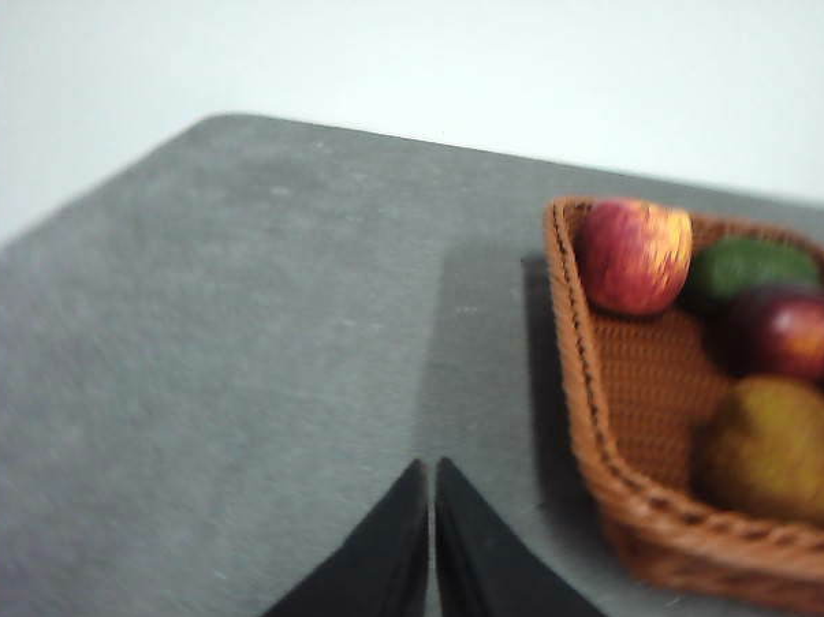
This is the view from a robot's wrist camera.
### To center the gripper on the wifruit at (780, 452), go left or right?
It's right for the wifruit at (780, 452).

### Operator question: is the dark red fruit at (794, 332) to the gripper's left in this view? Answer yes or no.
no

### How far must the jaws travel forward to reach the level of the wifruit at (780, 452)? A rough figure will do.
About 0.11 m.

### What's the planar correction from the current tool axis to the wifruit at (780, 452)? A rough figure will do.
To center the wifruit at (780, 452) on the tool axis, the gripper moves 0.14 m to the right and 0.06 m down.

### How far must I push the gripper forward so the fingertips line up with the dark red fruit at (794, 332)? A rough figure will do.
Estimated 0.20 m.

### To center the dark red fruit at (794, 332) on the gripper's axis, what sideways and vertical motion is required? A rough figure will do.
You'd move 0.19 m to the right and 0.05 m down.

